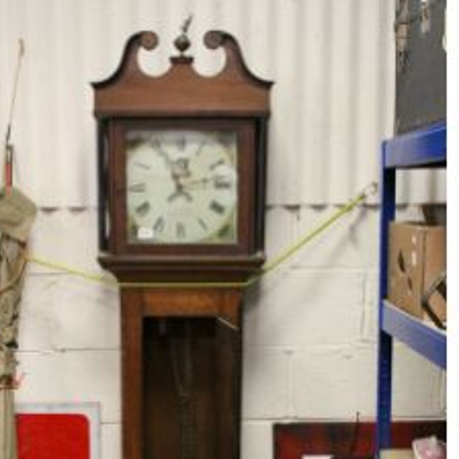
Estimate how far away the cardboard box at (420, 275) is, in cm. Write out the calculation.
Edge pixels: (416, 221), (416, 317)
True span ≈ 17.4 cm
Span in the image = 317 - 221 = 96 px
Focal length ≈ 1140 px
Depth = focal length * true span / span in the image = 1140 * 17.4 / 96 = 206.6 cm
